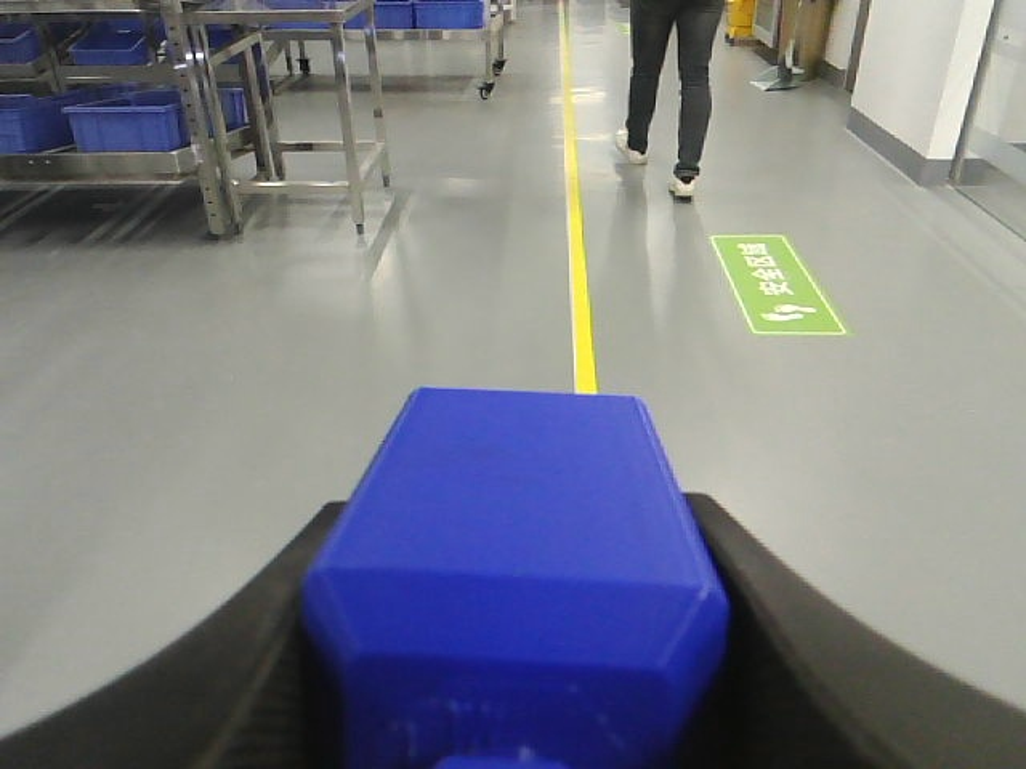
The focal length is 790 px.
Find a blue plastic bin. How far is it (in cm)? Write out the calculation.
Pixel: (515, 596)
Edge pixels: (306, 579), (717, 579)
Apparent size = 717 - 306 = 411 px
Real size ≈ 4.5 cm
Depth = focal length · real size / apparent size = 790 · 4.5 / 411 = 8.6 cm
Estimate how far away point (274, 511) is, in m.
1.63
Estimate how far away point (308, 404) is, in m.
1.97
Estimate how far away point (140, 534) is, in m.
1.58
